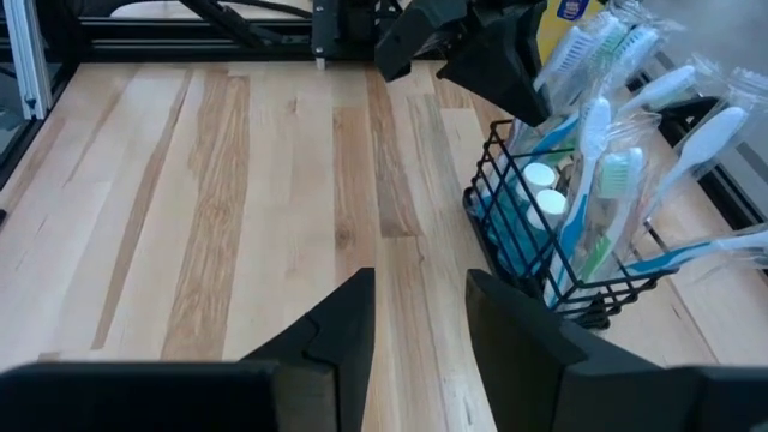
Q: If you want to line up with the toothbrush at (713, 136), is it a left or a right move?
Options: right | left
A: right
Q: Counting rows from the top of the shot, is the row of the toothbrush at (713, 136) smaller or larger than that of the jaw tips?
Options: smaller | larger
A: smaller
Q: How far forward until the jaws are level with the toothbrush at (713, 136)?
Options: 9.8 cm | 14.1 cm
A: 9.8 cm
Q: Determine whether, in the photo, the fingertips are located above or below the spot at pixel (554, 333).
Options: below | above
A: above
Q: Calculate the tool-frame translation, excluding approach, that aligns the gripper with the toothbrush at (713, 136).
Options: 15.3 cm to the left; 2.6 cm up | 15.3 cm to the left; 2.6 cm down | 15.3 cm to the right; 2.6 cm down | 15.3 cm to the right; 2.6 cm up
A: 15.3 cm to the right; 2.6 cm up
